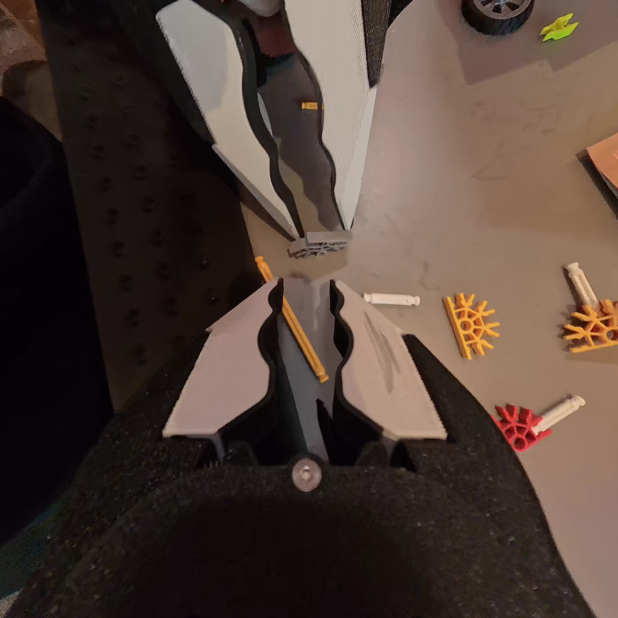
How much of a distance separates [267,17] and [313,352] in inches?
6.53

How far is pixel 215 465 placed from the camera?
0.063 meters

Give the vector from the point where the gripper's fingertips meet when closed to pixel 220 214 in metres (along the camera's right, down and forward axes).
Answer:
(-0.054, -0.042, 0.004)

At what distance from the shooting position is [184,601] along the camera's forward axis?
3.7cm

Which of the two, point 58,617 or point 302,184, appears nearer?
point 58,617

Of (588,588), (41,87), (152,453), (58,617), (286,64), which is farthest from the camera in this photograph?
(41,87)

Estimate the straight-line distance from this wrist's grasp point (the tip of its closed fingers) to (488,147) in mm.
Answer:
147

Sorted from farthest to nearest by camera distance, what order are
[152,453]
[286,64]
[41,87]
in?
[41,87]
[286,64]
[152,453]

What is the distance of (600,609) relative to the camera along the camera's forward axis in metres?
0.136

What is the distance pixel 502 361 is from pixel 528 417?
32mm

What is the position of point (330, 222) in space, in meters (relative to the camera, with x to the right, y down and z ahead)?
(0.014, -0.056, 0.169)

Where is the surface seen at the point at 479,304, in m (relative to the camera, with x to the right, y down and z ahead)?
(0.101, -0.002, 0.154)

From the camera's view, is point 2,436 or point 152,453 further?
point 2,436

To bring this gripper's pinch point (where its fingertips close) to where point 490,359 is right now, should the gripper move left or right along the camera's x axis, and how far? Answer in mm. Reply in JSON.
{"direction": "right", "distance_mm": 107}

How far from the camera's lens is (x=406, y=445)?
0.061 m

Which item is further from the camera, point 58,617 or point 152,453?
point 152,453

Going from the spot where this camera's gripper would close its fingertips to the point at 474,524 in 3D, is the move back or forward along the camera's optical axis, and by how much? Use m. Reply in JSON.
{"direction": "back", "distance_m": 0.107}

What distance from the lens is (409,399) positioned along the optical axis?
71 millimetres

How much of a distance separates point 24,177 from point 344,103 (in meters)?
0.204

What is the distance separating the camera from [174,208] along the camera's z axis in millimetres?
154

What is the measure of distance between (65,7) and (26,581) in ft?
1.536

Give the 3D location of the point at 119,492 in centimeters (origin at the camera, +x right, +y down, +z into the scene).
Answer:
(-3.8, 3.7, 5.2)

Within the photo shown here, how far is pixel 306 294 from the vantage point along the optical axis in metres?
0.164

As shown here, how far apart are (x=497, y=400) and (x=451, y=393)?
0.108 metres

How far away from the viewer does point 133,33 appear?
94mm

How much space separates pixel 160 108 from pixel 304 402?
203mm

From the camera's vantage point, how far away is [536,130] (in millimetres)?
167
